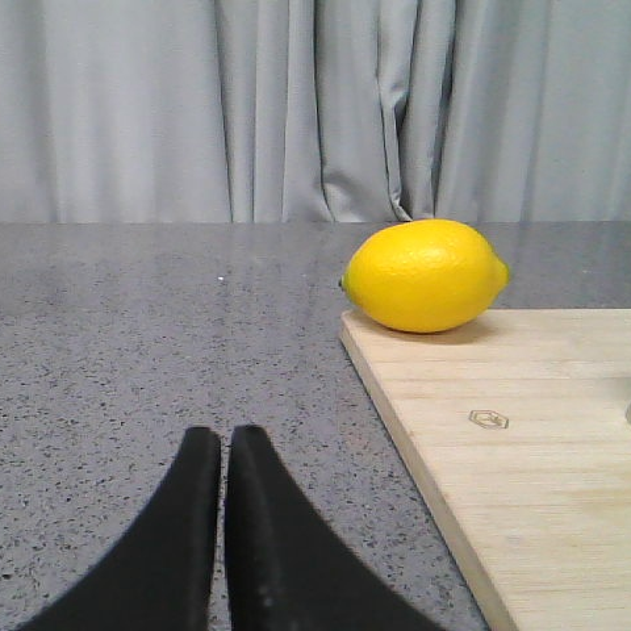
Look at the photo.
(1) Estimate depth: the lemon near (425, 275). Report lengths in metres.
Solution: about 0.358 metres
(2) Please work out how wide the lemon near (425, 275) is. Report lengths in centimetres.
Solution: about 7.5 centimetres
